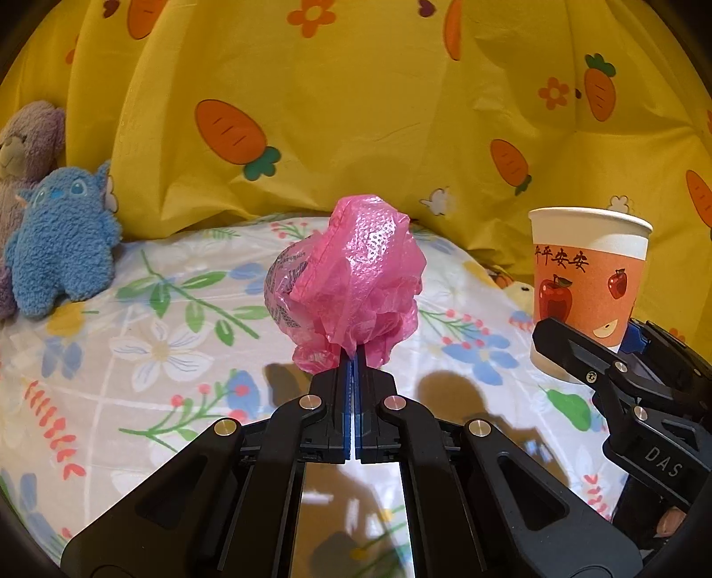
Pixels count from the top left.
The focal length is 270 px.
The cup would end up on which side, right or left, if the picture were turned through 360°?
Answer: right
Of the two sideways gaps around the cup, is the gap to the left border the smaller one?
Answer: no
